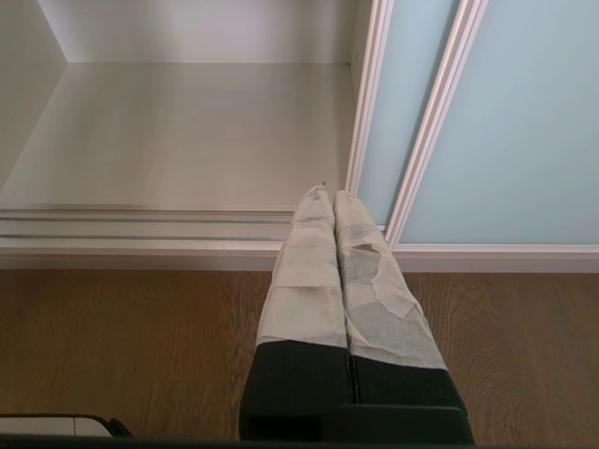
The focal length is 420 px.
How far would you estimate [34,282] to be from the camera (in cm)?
83.8

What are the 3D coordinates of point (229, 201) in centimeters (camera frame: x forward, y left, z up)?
(87.4, 14.3, 4.7)

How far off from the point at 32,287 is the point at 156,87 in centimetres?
55.5

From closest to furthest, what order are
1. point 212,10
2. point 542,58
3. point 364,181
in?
1. point 542,58
2. point 364,181
3. point 212,10

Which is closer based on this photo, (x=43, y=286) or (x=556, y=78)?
(x=556, y=78)

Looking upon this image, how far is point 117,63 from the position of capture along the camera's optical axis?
3.680 feet

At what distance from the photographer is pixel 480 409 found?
2.451 feet

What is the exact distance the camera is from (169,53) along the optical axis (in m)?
1.11

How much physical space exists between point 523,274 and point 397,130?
1.694 feet

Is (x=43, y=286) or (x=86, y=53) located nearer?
(x=43, y=286)

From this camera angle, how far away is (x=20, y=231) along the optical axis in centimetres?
82.4

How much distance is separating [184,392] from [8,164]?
2.003 ft

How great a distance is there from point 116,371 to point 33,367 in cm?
15.2

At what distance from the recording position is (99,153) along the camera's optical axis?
93.8 centimetres

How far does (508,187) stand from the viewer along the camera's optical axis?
0.67 metres

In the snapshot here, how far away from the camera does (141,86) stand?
107.0cm

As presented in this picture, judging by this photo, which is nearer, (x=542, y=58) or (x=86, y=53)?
(x=542, y=58)

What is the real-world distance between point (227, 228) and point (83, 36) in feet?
2.20

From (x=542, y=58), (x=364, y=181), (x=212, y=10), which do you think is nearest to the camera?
(x=542, y=58)

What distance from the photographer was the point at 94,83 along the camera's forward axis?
42.28 inches

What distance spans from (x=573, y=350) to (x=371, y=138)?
0.60 metres

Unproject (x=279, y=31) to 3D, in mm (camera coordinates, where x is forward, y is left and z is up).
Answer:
(1066, 49, 487)

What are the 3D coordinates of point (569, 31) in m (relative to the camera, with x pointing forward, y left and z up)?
(0.458, -0.291, 0.208)
